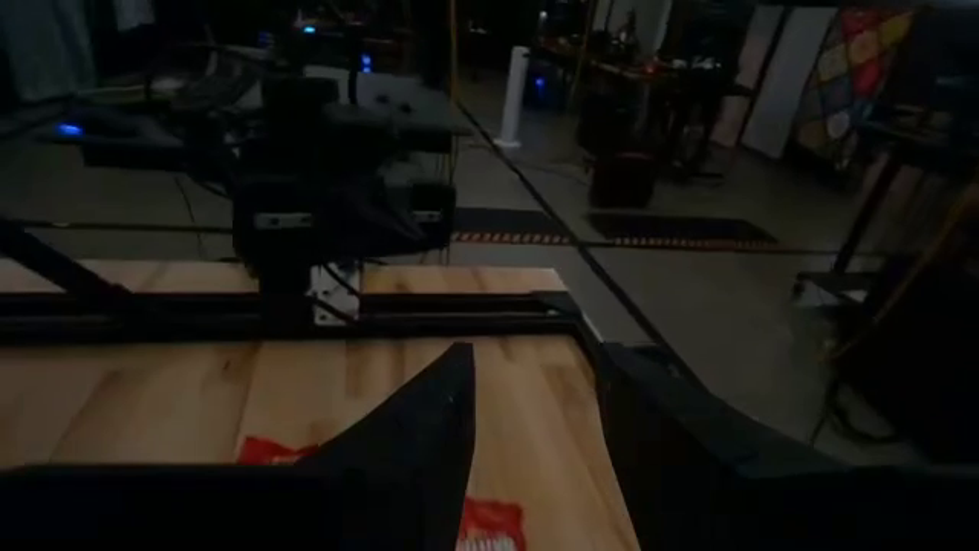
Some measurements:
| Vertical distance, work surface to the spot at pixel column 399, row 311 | 0.0 centimetres |
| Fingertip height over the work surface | 32.0 centimetres |
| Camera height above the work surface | 39.1 centimetres |
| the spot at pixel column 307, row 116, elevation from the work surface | 26.2 centimetres |
